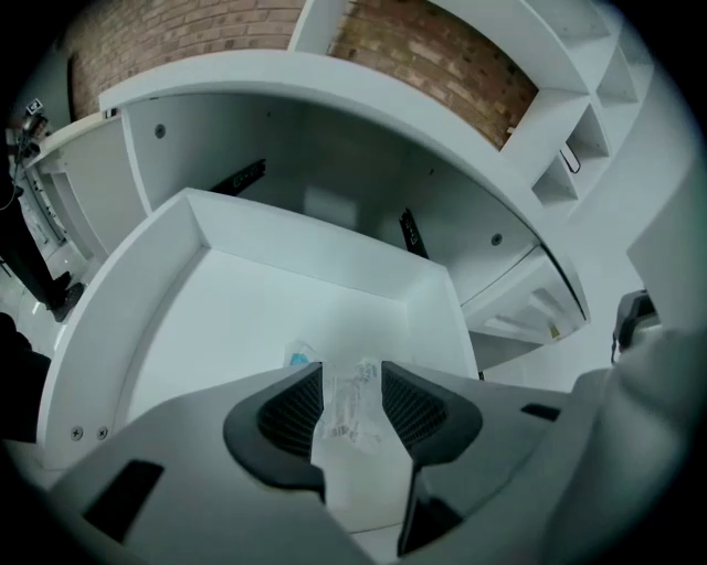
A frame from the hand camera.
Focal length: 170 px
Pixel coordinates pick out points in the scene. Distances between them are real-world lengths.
spatial distance the spot at pixel column 261, row 277 to the spot at pixel column 293, row 246	65 mm.
the spot at pixel column 213, row 221 → the spot at pixel column 298, row 269 length	128 mm.
depth at the spot at pixel column 245, row 232	182 mm.
extra camera distance the spot at pixel column 298, row 269 compared to the spot at pixel column 245, row 391	160 mm.
depth at the spot at pixel column 293, row 246	198 mm.
